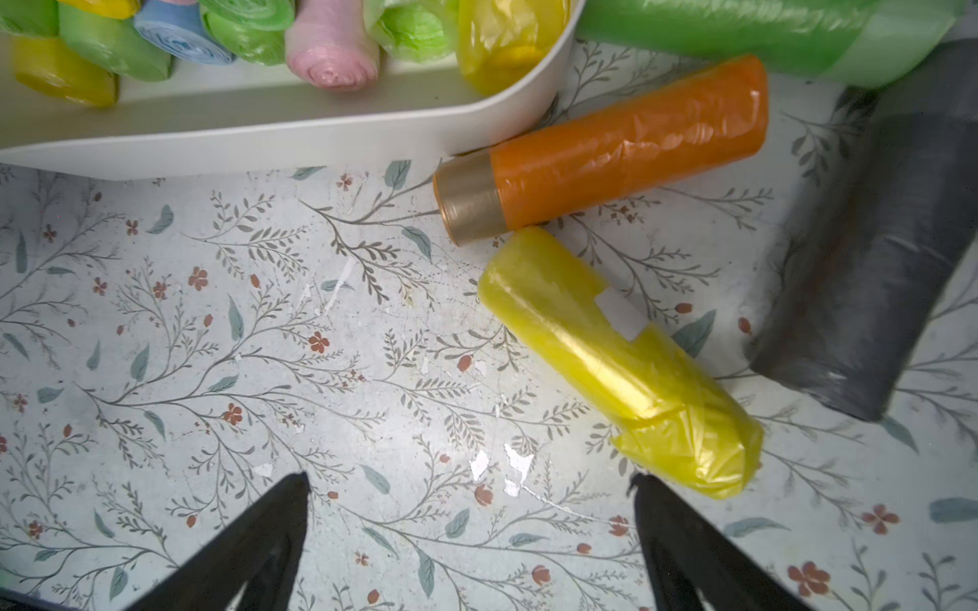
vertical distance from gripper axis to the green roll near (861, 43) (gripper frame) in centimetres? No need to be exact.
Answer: 11cm up
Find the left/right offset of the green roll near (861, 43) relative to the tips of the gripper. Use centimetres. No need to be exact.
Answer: 16cm to the right
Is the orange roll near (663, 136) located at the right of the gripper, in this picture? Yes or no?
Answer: yes
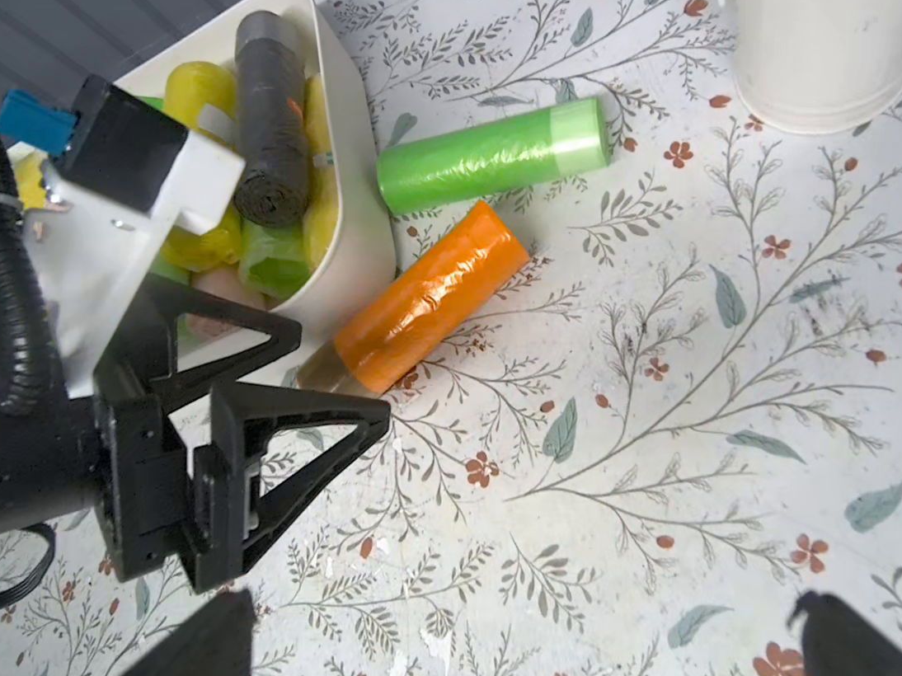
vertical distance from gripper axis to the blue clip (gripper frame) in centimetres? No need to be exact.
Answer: 6cm up
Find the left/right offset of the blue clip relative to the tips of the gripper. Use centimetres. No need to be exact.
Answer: 15cm to the left
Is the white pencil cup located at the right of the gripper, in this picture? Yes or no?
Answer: yes
